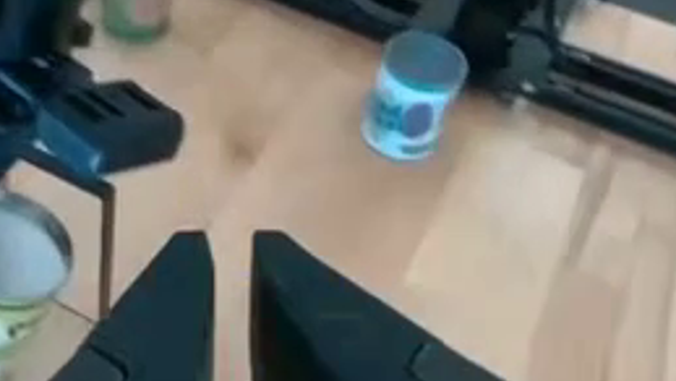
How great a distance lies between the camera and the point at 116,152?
0.302 meters

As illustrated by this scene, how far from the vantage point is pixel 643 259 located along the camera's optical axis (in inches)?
27.72

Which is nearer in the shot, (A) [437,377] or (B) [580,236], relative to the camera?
(A) [437,377]

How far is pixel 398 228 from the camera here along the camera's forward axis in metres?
0.676

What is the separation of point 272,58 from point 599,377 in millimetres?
368

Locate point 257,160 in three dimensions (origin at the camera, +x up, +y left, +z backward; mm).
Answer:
(25, 67, -691)

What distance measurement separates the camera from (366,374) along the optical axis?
7.4 cm

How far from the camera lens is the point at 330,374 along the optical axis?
8.0 centimetres

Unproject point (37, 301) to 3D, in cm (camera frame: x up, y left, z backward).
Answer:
(-5.1, 13.4, -36.7)

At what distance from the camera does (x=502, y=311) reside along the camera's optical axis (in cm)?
64.5

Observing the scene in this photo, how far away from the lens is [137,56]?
746 mm

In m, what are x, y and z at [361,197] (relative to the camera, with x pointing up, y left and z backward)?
(-0.004, -0.015, -0.688)

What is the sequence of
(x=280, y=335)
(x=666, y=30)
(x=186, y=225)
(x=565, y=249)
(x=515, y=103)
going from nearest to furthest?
(x=280, y=335) → (x=186, y=225) → (x=565, y=249) → (x=515, y=103) → (x=666, y=30)

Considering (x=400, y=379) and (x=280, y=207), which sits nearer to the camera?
(x=400, y=379)

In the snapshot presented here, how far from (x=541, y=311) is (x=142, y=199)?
11.80 inches

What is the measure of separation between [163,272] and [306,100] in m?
0.663

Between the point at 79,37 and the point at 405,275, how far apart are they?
0.357 meters

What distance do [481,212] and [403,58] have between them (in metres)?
0.135

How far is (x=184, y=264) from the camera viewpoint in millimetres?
96

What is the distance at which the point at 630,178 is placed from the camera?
2.494 feet

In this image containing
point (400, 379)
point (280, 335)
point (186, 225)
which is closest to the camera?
point (400, 379)

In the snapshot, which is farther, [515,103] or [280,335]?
[515,103]
